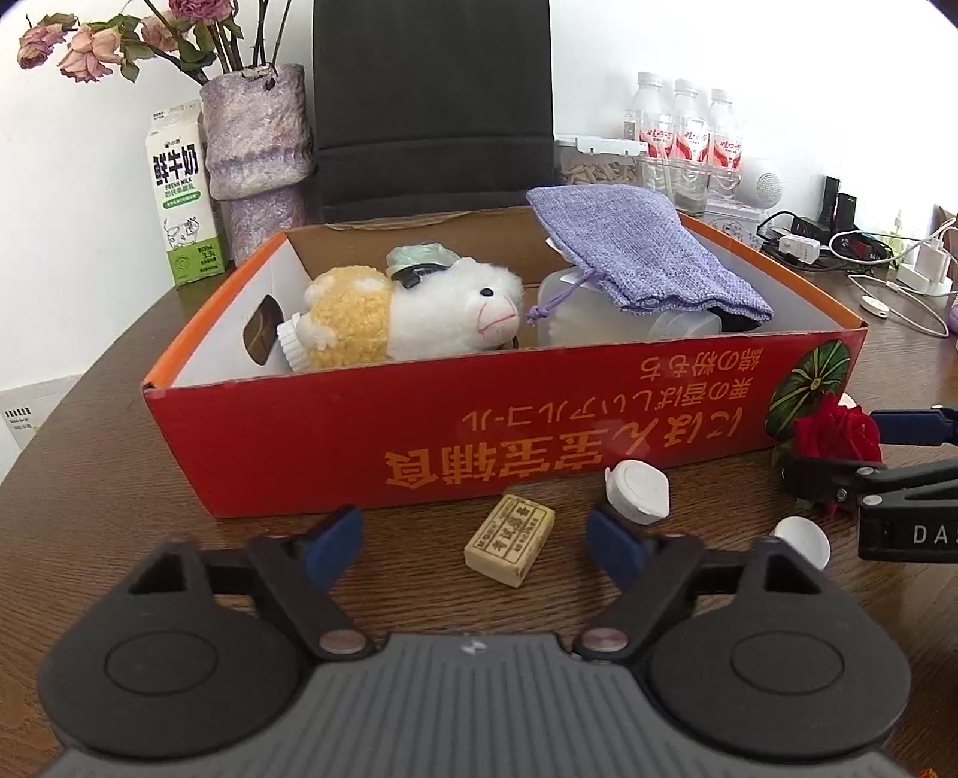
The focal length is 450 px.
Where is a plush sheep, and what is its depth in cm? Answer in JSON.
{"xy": [418, 312], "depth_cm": 21.6}
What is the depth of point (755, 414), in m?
0.18
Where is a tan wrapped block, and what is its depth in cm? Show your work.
Pixel: (509, 548)
Opposite edges: (483, 522), (538, 555)
Span in the image = √((538 - 483)² + (555 - 522)²) = 64 px
True span ≈ 2.3 cm
Distance = focal length · true span / span in the image = 450 · 2.3 / 64 = 16.2 cm
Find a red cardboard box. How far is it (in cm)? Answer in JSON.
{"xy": [418, 436], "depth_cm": 15.6}
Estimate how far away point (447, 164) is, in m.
0.43
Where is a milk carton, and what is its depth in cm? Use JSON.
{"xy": [182, 198], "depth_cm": 41.7}
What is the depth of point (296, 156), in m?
0.42
